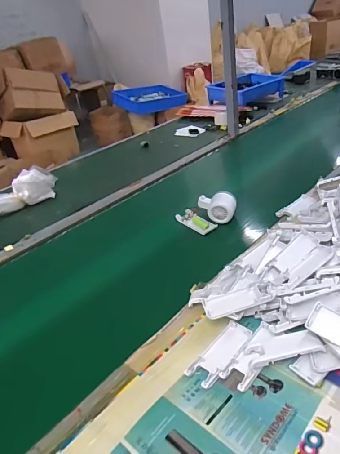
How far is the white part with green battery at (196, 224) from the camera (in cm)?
80.1
